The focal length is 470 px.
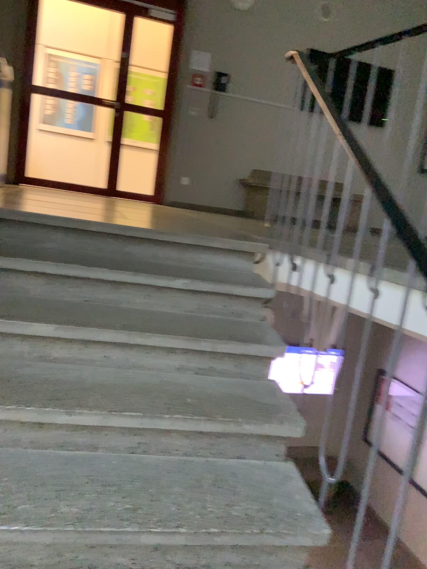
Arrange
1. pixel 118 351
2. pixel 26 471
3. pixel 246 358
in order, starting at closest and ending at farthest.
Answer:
1. pixel 26 471
2. pixel 118 351
3. pixel 246 358

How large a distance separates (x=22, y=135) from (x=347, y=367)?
370 cm

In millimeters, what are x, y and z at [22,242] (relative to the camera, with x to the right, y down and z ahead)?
(-852, -161, 2121)

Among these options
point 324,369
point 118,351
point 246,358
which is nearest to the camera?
point 324,369

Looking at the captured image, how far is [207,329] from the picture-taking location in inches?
74.3

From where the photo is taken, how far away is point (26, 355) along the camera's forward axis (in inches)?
66.3

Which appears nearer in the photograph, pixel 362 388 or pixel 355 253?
pixel 362 388

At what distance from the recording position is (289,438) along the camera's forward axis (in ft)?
4.95

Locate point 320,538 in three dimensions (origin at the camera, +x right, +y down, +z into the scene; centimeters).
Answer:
(30, 72, 131)

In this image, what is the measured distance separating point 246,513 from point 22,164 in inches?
147

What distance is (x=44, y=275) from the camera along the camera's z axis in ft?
6.51

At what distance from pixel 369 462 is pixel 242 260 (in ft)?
4.36

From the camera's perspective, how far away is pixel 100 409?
147 centimetres

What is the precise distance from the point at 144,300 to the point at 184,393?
0.51 m

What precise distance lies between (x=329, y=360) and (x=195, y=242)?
1001 millimetres

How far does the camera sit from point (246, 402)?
1658mm

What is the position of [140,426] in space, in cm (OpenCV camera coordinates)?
(-23, 47, 149)

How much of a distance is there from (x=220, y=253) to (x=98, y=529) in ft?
4.60

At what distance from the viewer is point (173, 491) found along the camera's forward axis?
53.3 inches

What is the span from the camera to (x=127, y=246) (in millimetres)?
2244

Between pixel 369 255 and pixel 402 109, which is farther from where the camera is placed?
pixel 369 255

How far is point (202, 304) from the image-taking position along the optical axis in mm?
2051

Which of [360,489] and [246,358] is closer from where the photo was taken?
[360,489]
